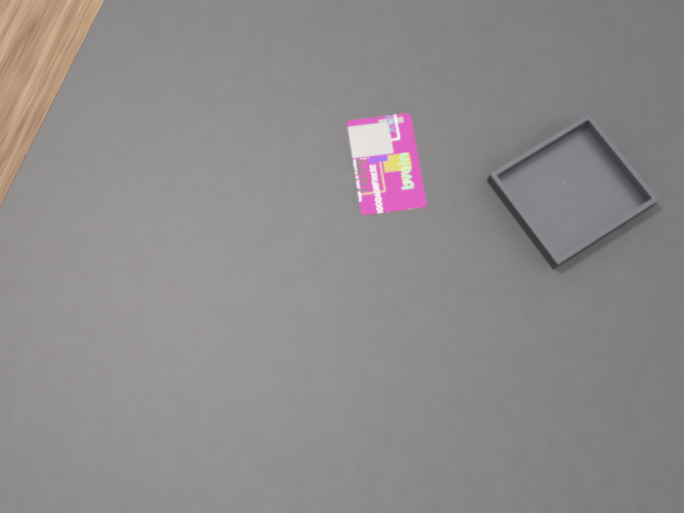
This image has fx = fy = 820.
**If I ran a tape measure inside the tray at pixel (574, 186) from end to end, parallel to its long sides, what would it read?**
about 9.3 cm

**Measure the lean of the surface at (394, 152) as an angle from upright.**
about 90°

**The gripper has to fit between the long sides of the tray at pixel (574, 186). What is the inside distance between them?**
about 8.3 cm

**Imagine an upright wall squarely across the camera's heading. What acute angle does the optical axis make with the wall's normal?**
about 72°

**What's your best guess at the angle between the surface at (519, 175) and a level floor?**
about 0°

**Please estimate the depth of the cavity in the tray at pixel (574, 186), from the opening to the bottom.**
about 1.1 cm

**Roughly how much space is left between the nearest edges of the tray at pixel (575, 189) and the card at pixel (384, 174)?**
about 5.2 cm

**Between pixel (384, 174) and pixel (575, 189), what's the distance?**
about 15.6 cm

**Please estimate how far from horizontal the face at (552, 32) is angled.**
about 0°

